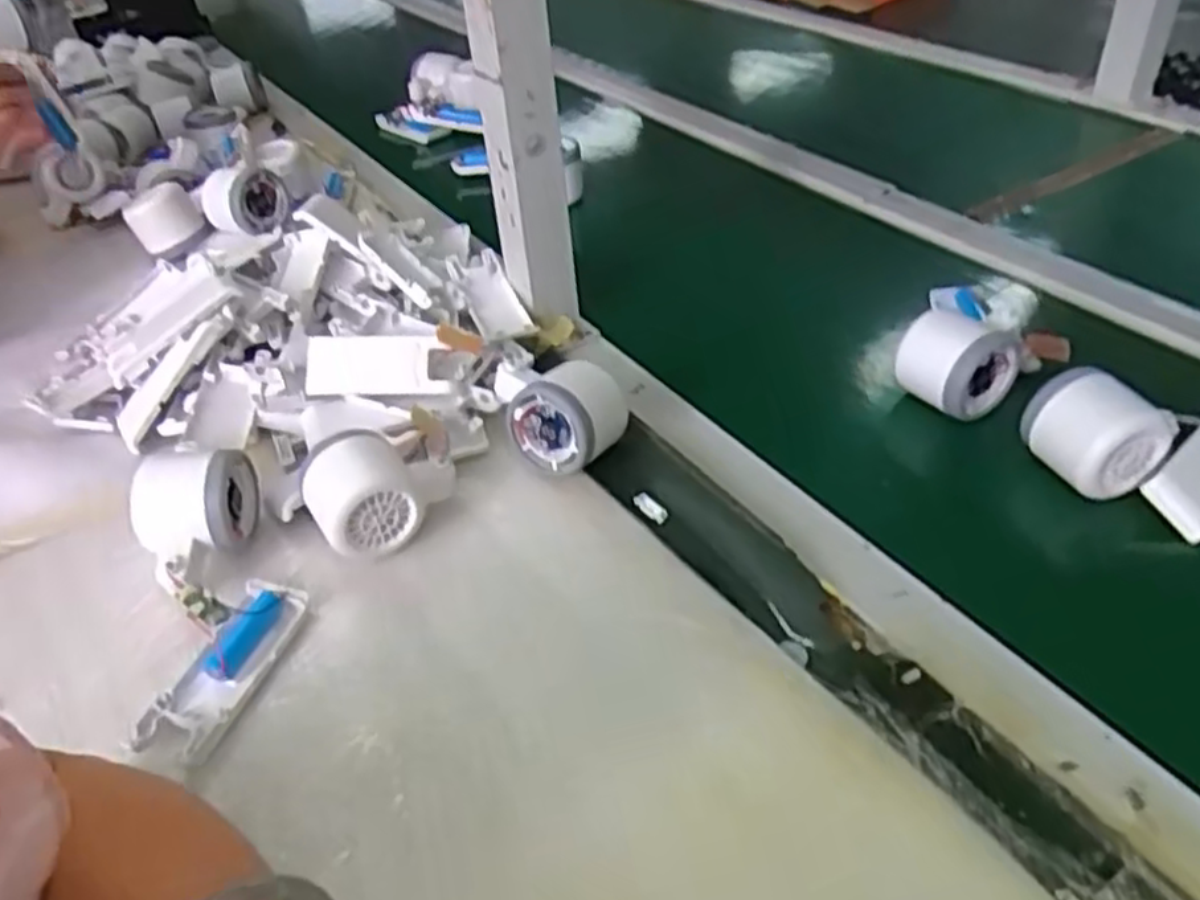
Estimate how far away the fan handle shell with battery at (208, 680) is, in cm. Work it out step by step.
Edge pixels: (289, 586), (150, 769)
Physical size ≈ 11.5 cm
Size in pixels = √((289 - 150)² + (769 - 586)²) = 230 px
Focal length ≈ 910 px
Depth = focal length × physical size / size in pixels = 910 × 11.5 / 230 = 45.5 cm
